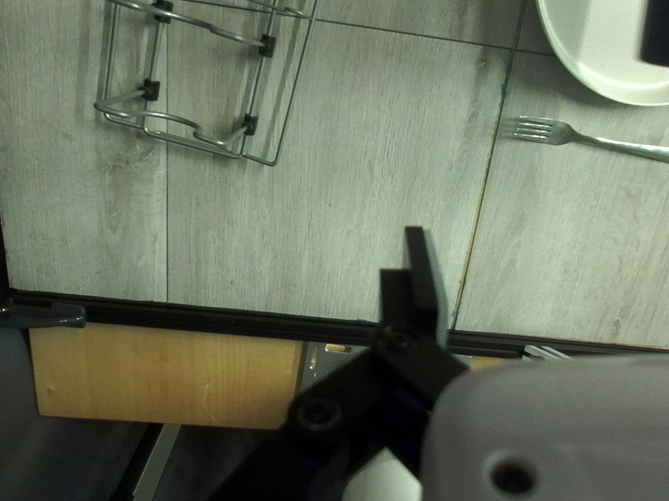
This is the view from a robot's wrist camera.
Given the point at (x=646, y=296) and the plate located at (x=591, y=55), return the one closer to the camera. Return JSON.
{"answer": "plate located at (x=591, y=55)"}
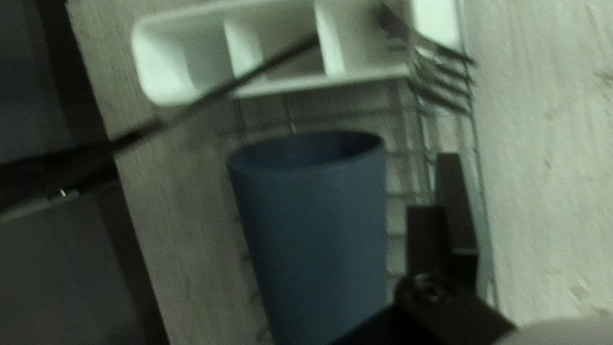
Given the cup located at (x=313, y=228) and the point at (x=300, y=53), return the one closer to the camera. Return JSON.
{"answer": "cup located at (x=313, y=228)"}
